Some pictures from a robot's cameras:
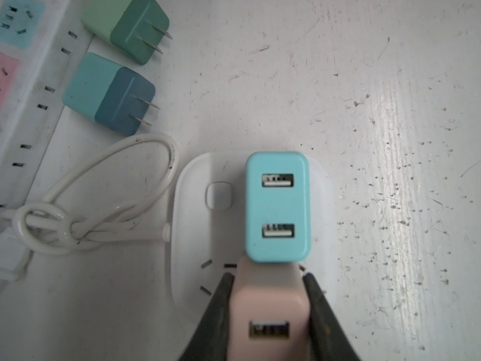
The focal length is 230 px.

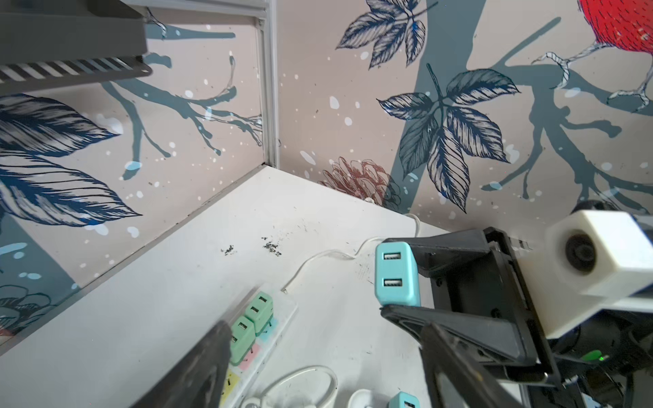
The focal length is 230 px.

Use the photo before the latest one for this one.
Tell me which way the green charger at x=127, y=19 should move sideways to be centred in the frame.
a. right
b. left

a.

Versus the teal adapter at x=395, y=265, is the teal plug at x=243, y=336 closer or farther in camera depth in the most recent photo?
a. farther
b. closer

a.

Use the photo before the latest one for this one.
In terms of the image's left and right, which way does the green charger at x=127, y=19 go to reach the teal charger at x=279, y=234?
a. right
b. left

a.

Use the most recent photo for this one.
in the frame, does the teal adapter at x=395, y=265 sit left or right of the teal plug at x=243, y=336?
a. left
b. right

b.

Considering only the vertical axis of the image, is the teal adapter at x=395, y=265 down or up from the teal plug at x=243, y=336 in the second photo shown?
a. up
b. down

a.

